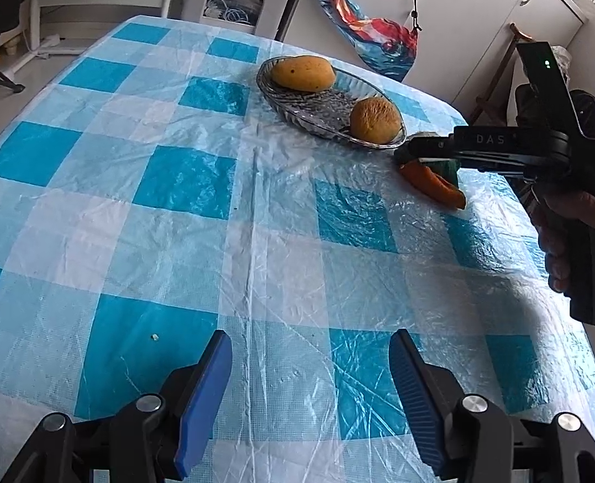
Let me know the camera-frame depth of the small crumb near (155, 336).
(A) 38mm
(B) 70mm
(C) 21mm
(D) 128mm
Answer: (D)
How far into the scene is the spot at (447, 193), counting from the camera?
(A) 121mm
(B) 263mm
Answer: (B)
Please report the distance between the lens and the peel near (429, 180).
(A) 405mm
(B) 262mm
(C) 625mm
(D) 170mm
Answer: (B)
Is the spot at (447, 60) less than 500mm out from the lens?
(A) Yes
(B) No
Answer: (B)
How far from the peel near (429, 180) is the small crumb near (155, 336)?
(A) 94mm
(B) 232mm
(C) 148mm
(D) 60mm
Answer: (B)
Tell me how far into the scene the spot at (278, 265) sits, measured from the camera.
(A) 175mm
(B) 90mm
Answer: (A)
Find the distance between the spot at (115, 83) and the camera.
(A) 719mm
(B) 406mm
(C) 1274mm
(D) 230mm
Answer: (D)
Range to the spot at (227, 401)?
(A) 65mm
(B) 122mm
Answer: (B)
